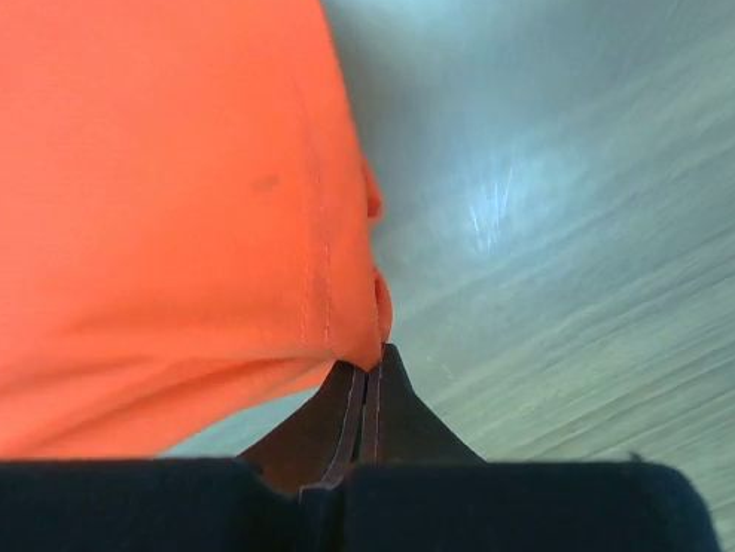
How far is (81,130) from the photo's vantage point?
0.551ft

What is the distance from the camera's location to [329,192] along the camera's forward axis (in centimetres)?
16.8

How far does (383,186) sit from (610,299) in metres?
0.09

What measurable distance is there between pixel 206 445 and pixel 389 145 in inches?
5.16

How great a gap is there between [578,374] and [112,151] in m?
0.18

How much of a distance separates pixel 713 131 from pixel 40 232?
0.21 meters

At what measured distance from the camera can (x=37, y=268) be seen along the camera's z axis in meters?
0.18

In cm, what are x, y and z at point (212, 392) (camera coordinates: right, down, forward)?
(-5.1, 3.8, 19.4)

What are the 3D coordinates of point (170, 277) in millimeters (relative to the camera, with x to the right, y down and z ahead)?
(-60, 0, 182)

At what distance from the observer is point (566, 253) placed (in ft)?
0.66

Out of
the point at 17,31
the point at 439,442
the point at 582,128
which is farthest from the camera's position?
the point at 582,128

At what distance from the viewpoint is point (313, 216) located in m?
0.17

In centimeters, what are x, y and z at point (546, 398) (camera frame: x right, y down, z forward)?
(6.9, 4.7, 22.2)

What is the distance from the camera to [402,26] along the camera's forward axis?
17.3cm

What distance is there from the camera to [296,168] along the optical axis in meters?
0.17

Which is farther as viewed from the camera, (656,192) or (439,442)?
(656,192)

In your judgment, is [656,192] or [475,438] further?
[475,438]

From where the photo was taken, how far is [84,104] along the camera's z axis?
165mm

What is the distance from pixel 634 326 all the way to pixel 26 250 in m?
0.21

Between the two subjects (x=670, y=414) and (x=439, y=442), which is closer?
(x=439, y=442)

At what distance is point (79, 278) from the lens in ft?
0.60

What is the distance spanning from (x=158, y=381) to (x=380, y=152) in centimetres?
10.4

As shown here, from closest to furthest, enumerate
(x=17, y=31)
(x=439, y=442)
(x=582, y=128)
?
(x=439, y=442), (x=17, y=31), (x=582, y=128)
